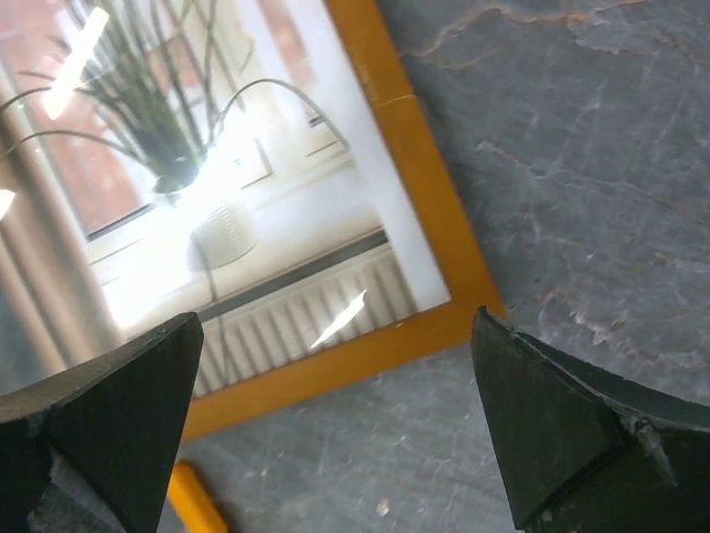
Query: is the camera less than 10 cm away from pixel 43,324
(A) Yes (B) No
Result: B
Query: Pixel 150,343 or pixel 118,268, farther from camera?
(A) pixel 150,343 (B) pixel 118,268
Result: B
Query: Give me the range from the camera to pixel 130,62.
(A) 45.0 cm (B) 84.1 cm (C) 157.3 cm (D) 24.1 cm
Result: D
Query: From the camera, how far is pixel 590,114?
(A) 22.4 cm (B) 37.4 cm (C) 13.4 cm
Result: A
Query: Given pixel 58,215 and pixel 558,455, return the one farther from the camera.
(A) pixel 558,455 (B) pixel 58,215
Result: B
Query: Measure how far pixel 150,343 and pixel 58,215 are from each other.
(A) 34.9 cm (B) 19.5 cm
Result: B
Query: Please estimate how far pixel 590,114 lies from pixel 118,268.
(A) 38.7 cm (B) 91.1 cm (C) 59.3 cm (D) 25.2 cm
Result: D
